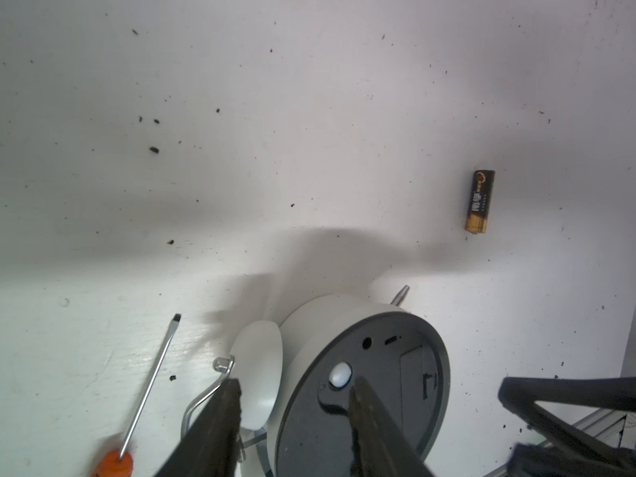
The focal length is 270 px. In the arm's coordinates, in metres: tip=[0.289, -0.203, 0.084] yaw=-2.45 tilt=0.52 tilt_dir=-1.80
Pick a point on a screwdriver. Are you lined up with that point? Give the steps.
Screwdriver: pixel (114, 460)
Going straight down, the gripper lands at: (253, 322)
Gap right in the image ~ -0.072 m
Gap up in the image ~ -0.065 m
Image right, in the arm's axes = (cos(yaw), sin(yaw)) = (cos(-2.45), sin(-2.45)) = (-0.770, -0.638)
Image up, in the arm's axes = (-sin(yaw), cos(yaw)) = (0.638, -0.770)
Move = gap right * image right + gap up * image up = -0.072 * (-0.770, -0.638) + (-0.065) * (0.638, -0.770) = (0.014, 0.096) m
Target = tip + move = (0.289, -0.203) + (0.014, 0.096) = (0.303, -0.107) m
Length of the move = sqrt(0.014**2 + 0.096**2) = 0.097 m
Lined up (within 0.02 m)? 0.097 >= 0.02, so no
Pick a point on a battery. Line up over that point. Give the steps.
Battery: pixel (484, 176)
Going straight down, the gripper lands at: (253, 322)
Gap right in the image ~ 0.198 m
Gap up in the image ~ 0.076 m
Image right, in the arm's axes = (cos(yaw), sin(yaw)) = (cos(-2.45), sin(-2.45)) = (-0.770, -0.638)
Image up, in the arm's axes = (-sin(yaw), cos(yaw)) = (0.638, -0.770)
Move = gap right * image right + gap up * image up = 0.198 * (-0.770, -0.638) + 0.076 * (0.638, -0.770) = (-0.104, -0.185) m
Target = tip + move = (0.289, -0.203) + (-0.104, -0.185) = (0.185, -0.388) m
Length of the move = sqrt((-0.104)**2 + (-0.185)**2) = 0.212 m
Lined up already (within 0.02 m)? 0.212 >= 0.02, so no
